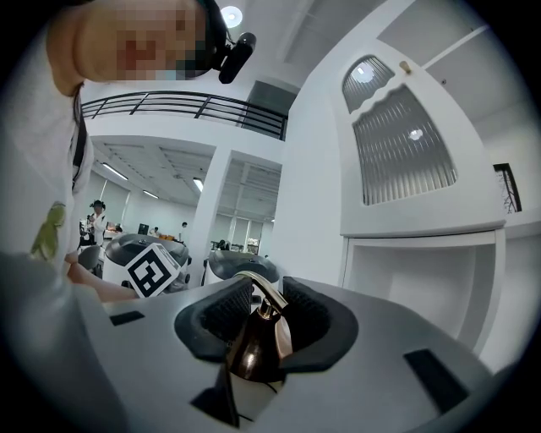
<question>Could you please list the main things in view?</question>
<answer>Gripper, shiny bronze object, person, white cabinet, square marker, railing, ceiling lights</answer>
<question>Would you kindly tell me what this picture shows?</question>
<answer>A wide-angle view from a gripper shows its black jaws around a shiny bronze-coloured object, with a person leaning in at the left and a white cabinet with ribbed glass at the right.</answer>
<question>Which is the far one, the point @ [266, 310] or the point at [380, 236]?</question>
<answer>The point at [380, 236] is further away.</answer>
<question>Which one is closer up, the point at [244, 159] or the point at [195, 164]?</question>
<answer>The point at [244, 159] is nearer.</answer>
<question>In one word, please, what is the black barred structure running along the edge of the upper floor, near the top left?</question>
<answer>Railing</answer>
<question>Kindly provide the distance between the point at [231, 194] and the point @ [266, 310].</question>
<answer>Close to 12.5 ft.</answer>
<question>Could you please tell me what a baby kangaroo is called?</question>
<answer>A joey</answer>
